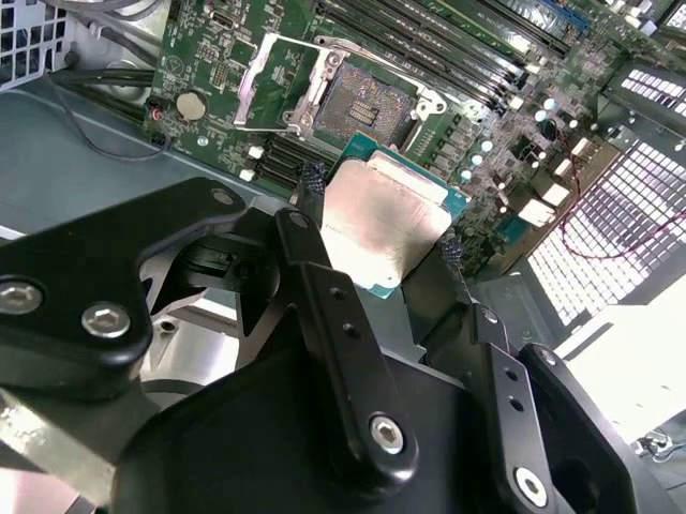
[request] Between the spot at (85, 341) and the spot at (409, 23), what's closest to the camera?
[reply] The spot at (85, 341).
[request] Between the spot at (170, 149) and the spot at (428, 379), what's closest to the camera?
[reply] The spot at (428, 379).
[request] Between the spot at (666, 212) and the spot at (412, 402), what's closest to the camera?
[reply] The spot at (412, 402).
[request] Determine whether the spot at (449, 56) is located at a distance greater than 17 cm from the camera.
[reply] Yep.
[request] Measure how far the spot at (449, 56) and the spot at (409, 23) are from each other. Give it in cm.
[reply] 3.4 cm.
